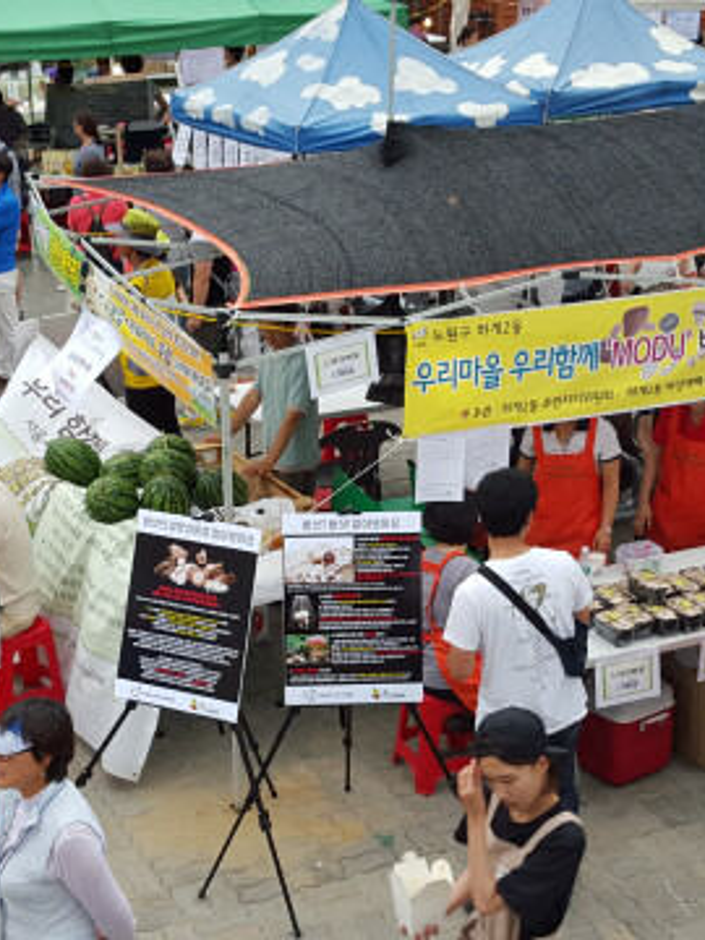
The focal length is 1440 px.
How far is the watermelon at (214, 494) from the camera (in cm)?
725.6
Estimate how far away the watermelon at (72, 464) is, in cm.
752.3
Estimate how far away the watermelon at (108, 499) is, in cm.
698.8
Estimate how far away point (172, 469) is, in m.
7.223
